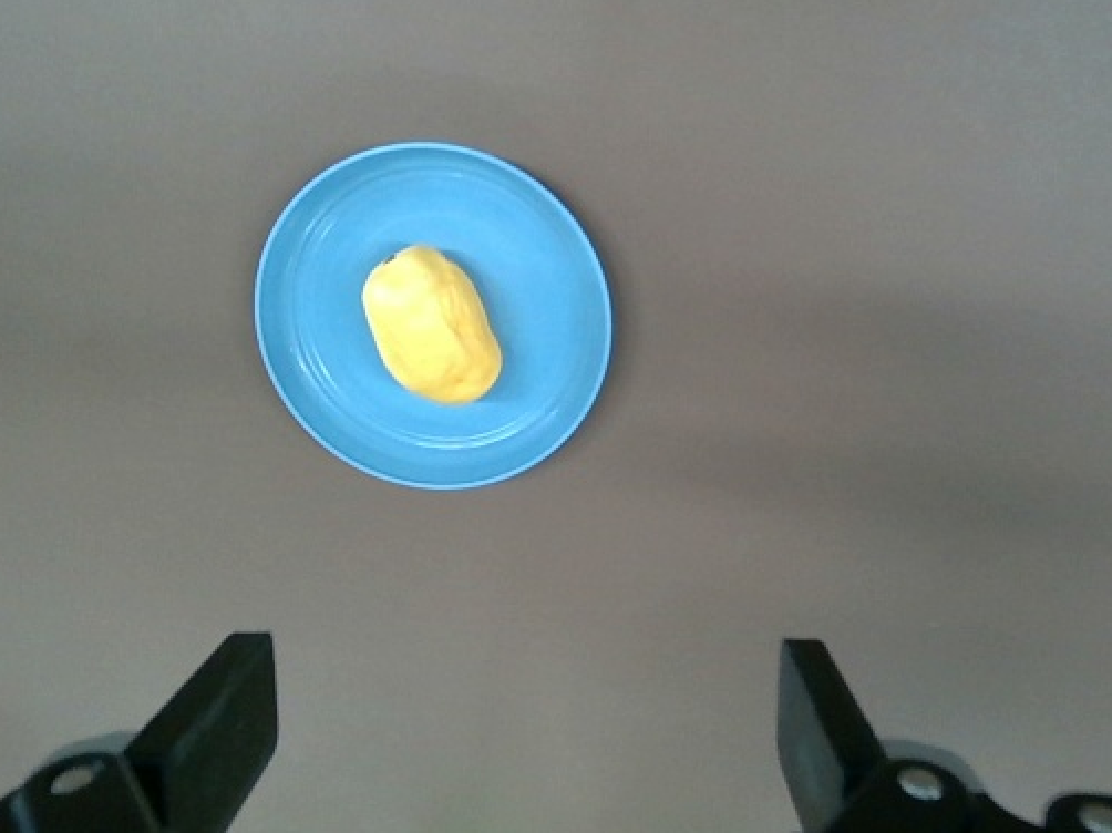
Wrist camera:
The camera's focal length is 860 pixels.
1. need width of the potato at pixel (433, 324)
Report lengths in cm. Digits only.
6.0
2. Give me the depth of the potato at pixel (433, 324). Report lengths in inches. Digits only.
17.4
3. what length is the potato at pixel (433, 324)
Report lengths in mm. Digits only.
86
